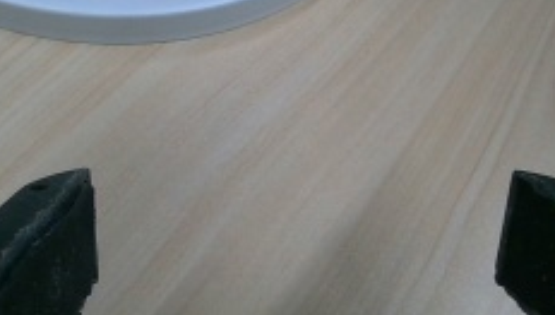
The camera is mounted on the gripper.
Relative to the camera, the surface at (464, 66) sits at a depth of 18.9 centimetres.
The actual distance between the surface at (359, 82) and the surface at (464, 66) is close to 4.2 centimetres.
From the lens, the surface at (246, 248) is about 14.1 centimetres away.
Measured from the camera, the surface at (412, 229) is 15.3 centimetres away.
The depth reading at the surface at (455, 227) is 15.6 centimetres.
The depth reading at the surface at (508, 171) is 17.0 centimetres.
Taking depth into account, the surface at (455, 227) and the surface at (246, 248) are 6.3 centimetres apart.
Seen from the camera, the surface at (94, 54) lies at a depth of 16.3 centimetres.
